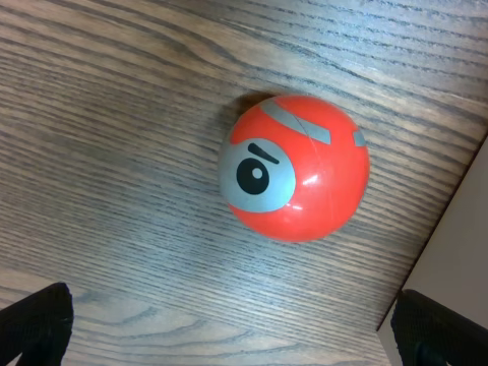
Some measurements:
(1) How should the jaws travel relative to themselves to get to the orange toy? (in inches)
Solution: right: 0.8, then up: 1.2, then forward: 1.1
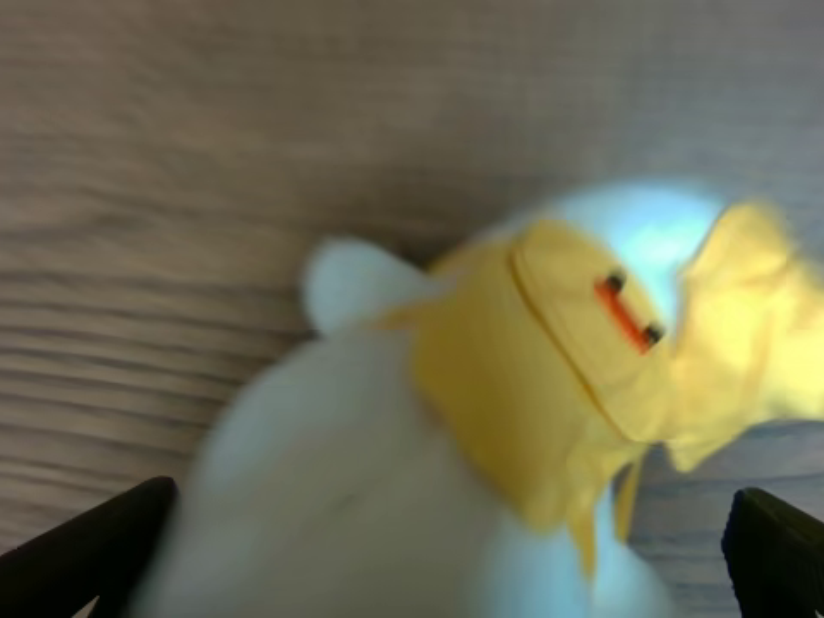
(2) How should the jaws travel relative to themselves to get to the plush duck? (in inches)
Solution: right: 1.1, then up: 1.2, then forward: 0.3
